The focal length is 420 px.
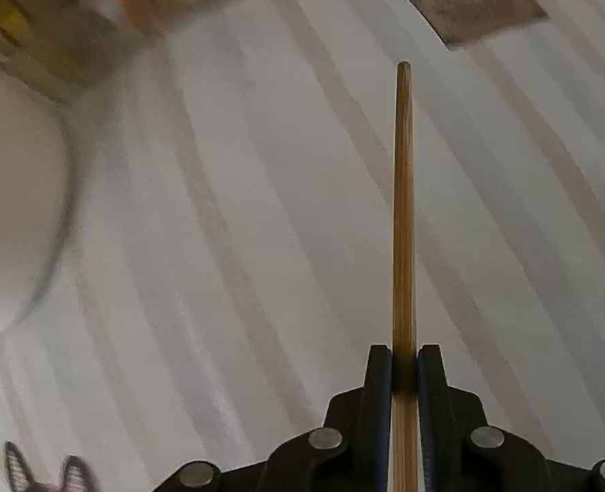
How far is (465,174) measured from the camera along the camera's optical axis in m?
0.196

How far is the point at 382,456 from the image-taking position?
2.90 inches

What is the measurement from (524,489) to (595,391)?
15.7 centimetres

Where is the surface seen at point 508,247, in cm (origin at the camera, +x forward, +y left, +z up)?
(18.5, -10.0, -0.1)

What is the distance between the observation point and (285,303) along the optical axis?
200 mm

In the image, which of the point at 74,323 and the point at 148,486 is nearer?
the point at 148,486

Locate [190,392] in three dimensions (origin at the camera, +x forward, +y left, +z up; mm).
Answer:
(201, 61, -74)

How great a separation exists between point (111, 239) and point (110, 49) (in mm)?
138

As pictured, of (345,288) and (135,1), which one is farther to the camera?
(135,1)

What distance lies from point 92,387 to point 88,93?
0.620 ft

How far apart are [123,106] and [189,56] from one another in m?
0.053

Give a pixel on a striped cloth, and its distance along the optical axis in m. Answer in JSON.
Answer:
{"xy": [276, 208], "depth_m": 0.210}

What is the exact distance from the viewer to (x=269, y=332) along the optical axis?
0.653ft

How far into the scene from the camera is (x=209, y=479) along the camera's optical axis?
0.069m

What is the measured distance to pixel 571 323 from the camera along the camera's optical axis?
0.563 feet

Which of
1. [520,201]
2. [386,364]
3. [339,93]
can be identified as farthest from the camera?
[339,93]

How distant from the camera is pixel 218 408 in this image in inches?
7.76

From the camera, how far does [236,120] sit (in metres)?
0.225
